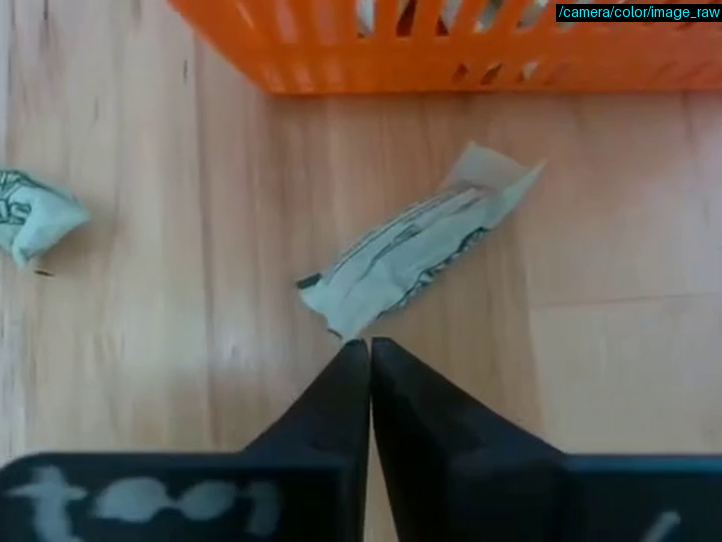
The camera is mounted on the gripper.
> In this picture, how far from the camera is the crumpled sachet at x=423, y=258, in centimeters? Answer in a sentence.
Relative to the camera, the crumpled sachet at x=423, y=258 sits at a depth of 11.6cm.
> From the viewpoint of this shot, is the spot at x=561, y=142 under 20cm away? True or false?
true
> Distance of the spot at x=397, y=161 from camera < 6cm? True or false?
false
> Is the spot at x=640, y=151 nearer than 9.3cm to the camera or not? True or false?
false
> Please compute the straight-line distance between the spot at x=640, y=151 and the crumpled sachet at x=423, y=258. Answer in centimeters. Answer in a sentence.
Going straight from the spot at x=640, y=151 to the crumpled sachet at x=423, y=258 covers 6.0cm.
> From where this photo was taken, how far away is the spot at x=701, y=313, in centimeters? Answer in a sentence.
From the viewpoint of this photo, the spot at x=701, y=313 is 11.6cm away.
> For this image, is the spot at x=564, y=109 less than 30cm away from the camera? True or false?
true
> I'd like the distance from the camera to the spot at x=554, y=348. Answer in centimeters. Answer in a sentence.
Relative to the camera, the spot at x=554, y=348 sits at a depth of 11.6cm.
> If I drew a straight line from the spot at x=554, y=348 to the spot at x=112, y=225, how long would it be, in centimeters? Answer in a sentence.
Going straight from the spot at x=554, y=348 to the spot at x=112, y=225 covers 11.3cm.
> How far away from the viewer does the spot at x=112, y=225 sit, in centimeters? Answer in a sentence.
The z-distance from the camera to the spot at x=112, y=225 is 12.1cm.
